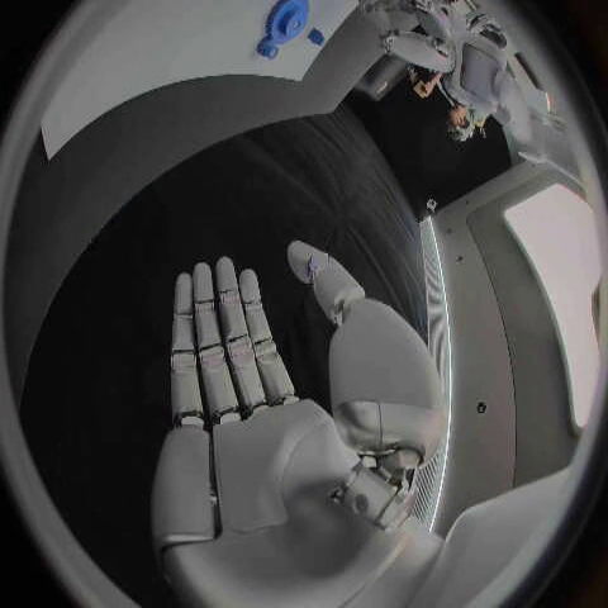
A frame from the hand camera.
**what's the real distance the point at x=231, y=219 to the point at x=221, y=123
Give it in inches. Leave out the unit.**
15.5

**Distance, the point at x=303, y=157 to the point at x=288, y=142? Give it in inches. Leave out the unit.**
4.8

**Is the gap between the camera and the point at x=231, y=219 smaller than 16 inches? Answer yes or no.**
No.

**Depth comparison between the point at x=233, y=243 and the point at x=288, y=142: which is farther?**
point at x=288, y=142

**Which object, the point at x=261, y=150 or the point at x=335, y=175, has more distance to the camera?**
point at x=335, y=175

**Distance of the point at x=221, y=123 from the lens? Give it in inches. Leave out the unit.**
7.6

